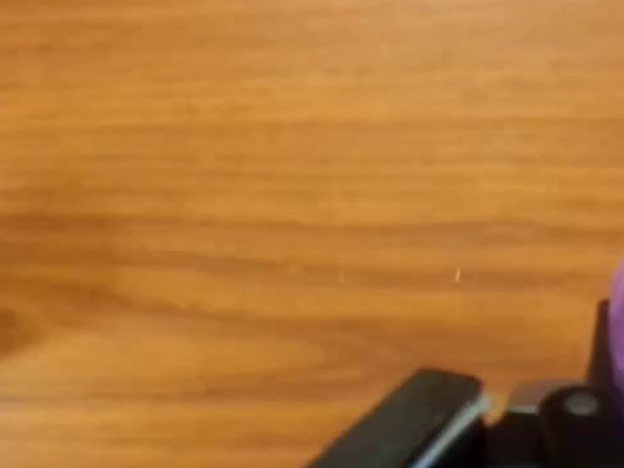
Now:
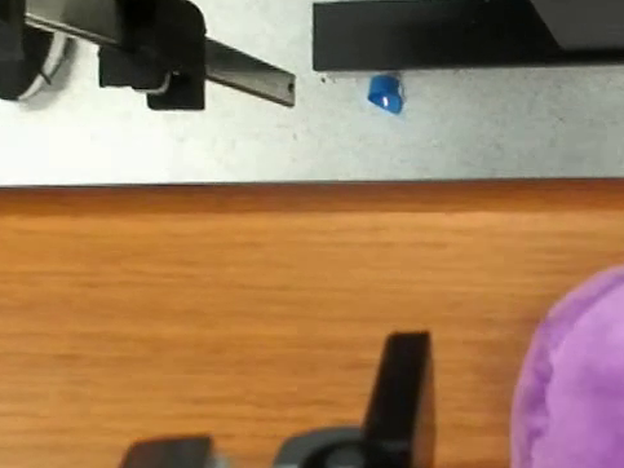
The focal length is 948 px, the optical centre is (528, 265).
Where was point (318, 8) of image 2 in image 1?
out of view
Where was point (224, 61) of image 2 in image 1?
out of view
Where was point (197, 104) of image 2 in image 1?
out of view
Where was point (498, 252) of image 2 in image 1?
out of view
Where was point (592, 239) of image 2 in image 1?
out of view
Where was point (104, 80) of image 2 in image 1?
out of view
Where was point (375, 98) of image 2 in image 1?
out of view
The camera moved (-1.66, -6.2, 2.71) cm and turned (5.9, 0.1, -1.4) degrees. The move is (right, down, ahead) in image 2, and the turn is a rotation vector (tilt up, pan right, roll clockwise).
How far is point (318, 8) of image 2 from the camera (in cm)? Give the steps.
In image 1: out of view, so can't triangulate
Estimated depth ≈ 96.9 cm
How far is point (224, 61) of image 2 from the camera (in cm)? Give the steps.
In image 1: out of view, so can't triangulate
Estimated depth ≈ 41.4 cm
